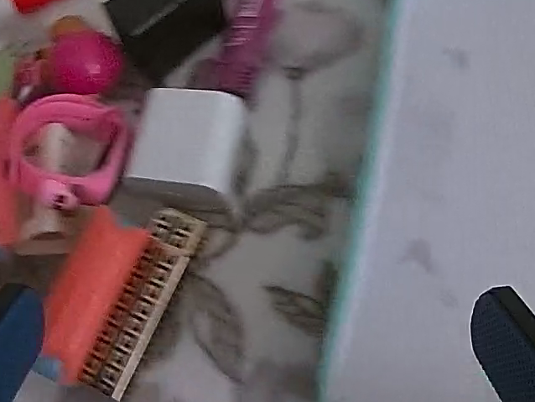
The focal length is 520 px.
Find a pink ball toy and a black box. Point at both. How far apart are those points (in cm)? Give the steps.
Pink ball toy: at (83, 61), depth ≈ 22.6 cm
Black box: at (167, 12), depth ≈ 22.5 cm
Difference in the image plane ≈ 4.5 cm
Depth difference = 22.6 - 22.5 = 0.1 cm
Total distance = sqrt(difference in the image plane^2 + depth difference^2) = sqrt(4.5^2 + 0.1^2) = 4.5 cm
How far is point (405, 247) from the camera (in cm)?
19.4
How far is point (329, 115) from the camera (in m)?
0.230
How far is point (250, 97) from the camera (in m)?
0.240
